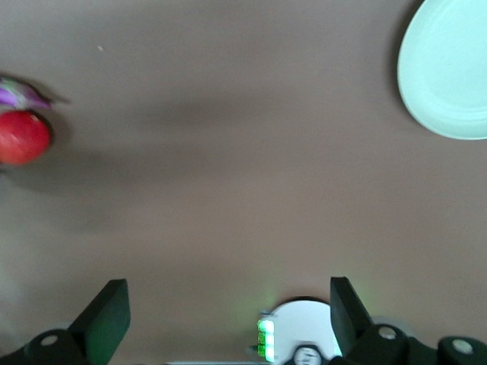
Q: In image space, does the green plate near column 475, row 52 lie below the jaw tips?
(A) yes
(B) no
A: B
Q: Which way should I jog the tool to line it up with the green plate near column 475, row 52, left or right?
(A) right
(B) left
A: A
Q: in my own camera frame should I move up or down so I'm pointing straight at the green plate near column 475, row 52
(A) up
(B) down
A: A
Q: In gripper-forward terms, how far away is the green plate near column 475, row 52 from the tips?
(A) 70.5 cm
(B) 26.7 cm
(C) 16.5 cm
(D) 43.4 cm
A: B
